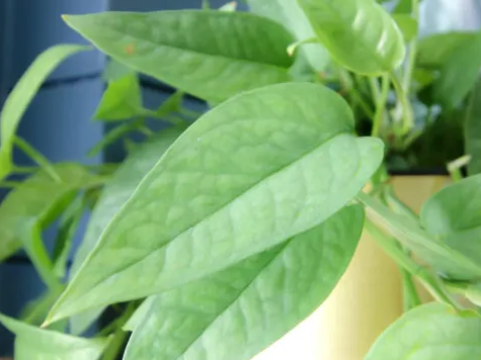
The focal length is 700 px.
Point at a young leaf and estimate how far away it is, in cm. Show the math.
Position in the image: (228, 192)
Opposite edges: (51, 317), (352, 117)
Apparent span = √((352 - 51)² + (317 - 117)²) = 361 px
Actual span ≈ 10.6 cm
Depth = focal length · actual span / apparent span = 700 · 10.6 / 361 = 20.6 cm
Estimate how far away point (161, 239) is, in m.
0.19
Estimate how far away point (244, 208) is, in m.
0.20
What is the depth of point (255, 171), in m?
0.21
